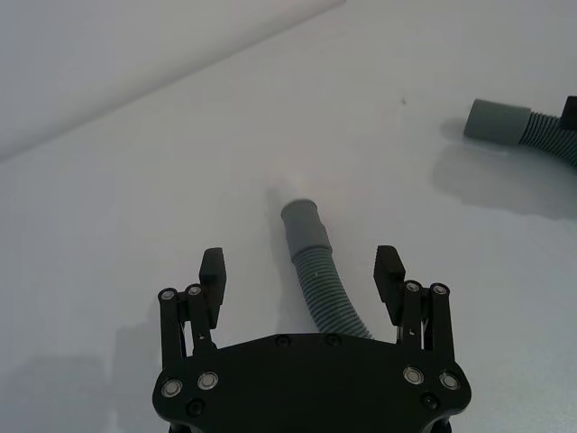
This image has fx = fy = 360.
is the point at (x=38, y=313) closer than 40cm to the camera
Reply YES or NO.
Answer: YES
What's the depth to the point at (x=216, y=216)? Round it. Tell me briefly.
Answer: It's about 26cm away.
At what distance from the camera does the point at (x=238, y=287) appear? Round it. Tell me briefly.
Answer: The depth is 24cm.
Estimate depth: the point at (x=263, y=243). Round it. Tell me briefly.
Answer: Its depth is about 26cm.
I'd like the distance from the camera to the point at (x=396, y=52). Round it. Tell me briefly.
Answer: I'd estimate 38cm.
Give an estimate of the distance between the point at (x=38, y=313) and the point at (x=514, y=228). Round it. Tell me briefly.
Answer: About 33cm.
